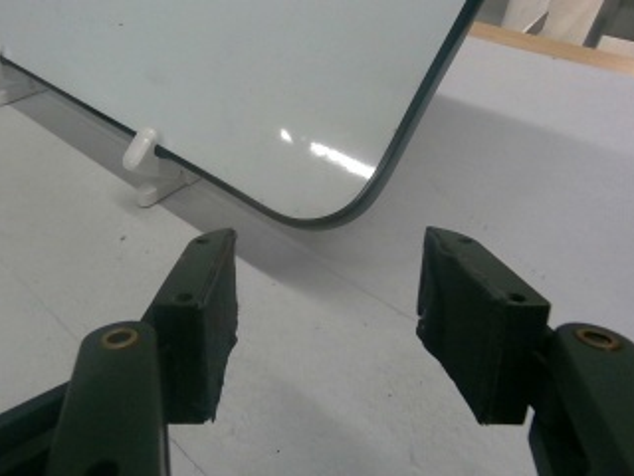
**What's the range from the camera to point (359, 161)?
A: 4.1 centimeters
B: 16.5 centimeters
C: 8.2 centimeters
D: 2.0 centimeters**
B

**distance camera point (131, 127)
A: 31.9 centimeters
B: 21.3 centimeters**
B

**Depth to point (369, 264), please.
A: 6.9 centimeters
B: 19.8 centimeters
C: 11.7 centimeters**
B

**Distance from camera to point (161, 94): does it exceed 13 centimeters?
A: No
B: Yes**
B

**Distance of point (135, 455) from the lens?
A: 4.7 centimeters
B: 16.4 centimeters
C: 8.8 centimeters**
A

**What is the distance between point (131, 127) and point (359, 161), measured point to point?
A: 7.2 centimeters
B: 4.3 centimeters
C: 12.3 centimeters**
C

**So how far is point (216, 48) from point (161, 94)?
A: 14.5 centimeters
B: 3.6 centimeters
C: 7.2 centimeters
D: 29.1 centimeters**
B

